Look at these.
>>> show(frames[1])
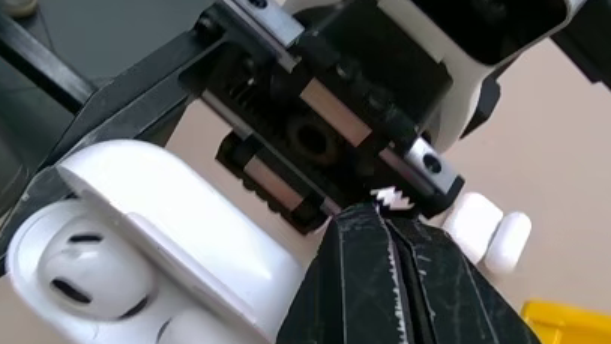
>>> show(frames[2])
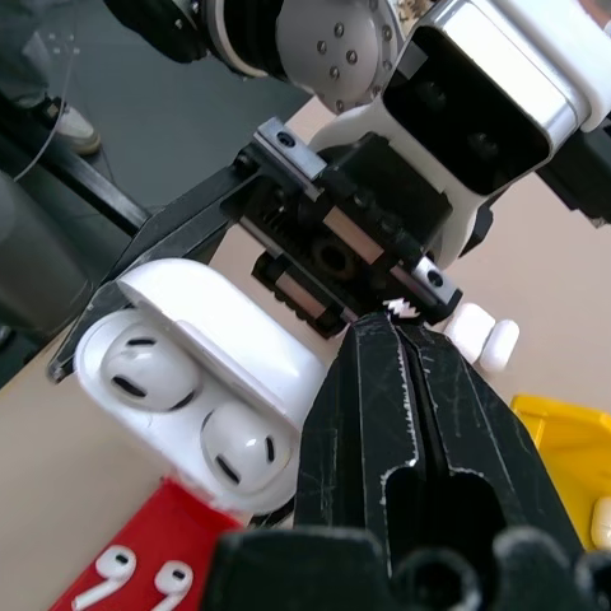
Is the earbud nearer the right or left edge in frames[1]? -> left
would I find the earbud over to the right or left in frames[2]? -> left
